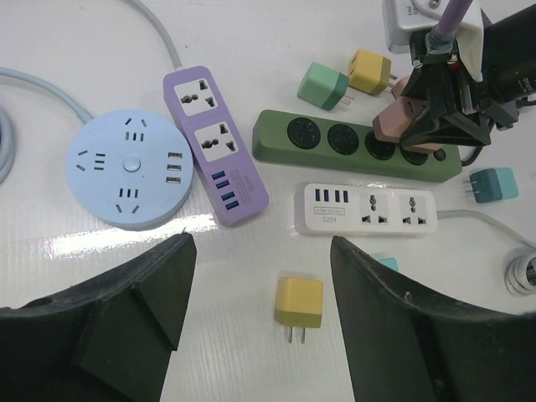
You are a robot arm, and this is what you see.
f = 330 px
Query: If the camera swivels sideways, in which direction, right or left, is the round blue socket hub lost before it is ever centred?
[A] right
[B] left
Result: A
Query: If this picture were rotated 180 degrees, would the yellow plug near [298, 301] end up to the right or left of the round blue socket hub?
[A] left
[B] right
Result: A
